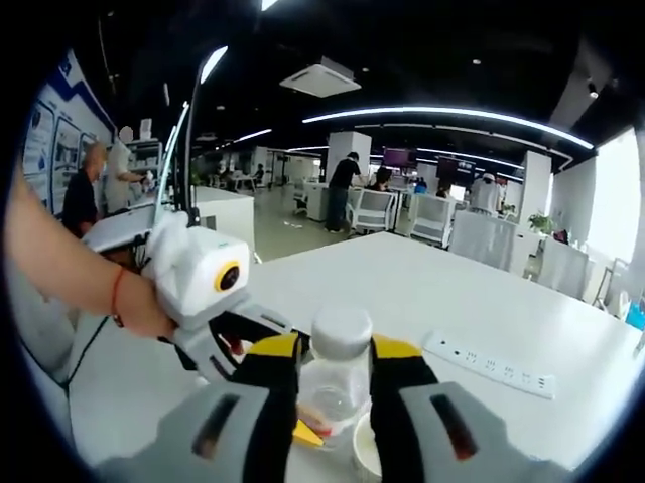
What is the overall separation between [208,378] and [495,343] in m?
0.46

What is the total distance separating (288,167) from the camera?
205.50 inches

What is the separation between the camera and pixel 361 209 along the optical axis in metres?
2.69

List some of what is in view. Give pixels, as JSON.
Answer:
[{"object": "wall posters", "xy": [52, 136]}]

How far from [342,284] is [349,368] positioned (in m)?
0.39

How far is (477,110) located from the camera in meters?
2.32

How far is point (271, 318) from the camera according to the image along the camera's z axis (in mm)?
189

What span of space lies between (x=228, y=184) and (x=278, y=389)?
18.986 ft

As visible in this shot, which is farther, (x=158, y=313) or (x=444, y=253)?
(x=444, y=253)

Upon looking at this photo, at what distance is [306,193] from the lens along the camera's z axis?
443.7 centimetres

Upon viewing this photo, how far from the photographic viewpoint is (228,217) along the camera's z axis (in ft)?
5.58

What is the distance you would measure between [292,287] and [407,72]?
126.94 inches

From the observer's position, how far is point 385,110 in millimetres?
3519

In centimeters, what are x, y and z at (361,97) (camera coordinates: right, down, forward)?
(56.4, -282.1, 330.6)

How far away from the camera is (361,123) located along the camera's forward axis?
4.94 metres

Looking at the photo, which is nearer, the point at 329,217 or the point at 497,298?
the point at 497,298

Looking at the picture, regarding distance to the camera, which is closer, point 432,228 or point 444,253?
point 444,253

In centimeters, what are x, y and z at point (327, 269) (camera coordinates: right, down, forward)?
(-1.3, 6.7, 57.0)
